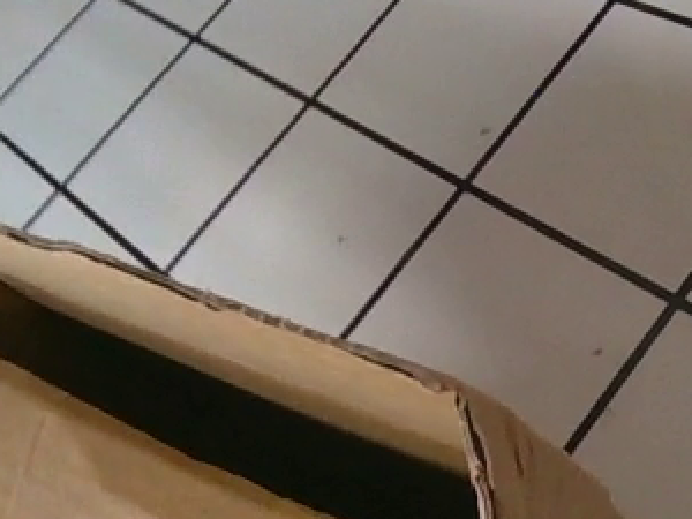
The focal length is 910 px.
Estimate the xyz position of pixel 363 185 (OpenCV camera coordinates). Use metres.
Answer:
(0.008, -0.030, 0.377)

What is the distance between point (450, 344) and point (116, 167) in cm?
21.7

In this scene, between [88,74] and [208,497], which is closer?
[208,497]

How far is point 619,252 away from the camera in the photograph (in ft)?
0.99

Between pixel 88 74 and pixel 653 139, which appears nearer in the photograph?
pixel 653 139

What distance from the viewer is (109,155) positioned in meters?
0.47

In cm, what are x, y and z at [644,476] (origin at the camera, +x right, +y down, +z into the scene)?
(8.9, 6.5, 26.2)

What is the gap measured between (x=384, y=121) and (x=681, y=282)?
153 mm

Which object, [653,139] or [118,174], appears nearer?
[653,139]

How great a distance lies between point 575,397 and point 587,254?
52 millimetres

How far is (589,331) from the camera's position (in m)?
0.29

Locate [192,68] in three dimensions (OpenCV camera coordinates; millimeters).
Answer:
(-74, -95, 473)

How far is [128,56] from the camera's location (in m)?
0.51

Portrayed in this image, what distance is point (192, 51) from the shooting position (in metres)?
0.48

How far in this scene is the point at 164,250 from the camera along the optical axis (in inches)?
16.41

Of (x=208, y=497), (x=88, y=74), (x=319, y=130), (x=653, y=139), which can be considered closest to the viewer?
(x=208, y=497)

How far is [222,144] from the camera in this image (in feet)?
1.42

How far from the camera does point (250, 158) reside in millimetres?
419

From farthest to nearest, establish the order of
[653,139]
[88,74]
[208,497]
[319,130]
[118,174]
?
[88,74]
[118,174]
[319,130]
[653,139]
[208,497]

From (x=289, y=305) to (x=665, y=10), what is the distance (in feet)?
0.61

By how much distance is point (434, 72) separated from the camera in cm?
38.8

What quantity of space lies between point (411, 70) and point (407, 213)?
73mm

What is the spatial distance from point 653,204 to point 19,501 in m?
0.22
